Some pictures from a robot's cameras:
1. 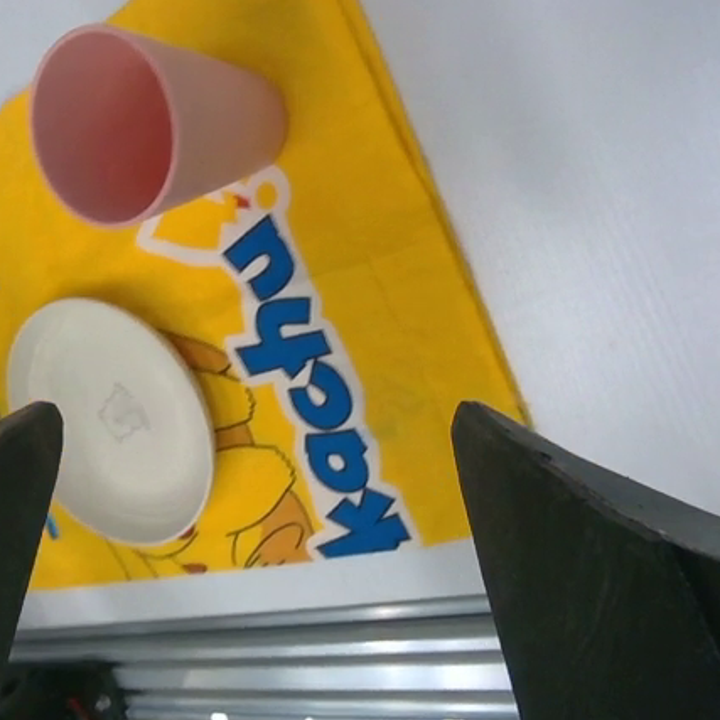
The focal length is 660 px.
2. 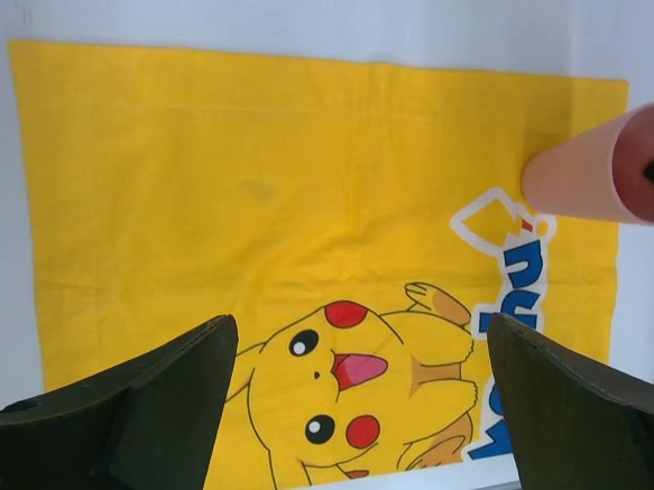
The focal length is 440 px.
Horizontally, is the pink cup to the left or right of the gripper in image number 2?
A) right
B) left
A)
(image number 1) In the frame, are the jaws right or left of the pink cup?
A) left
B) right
B)
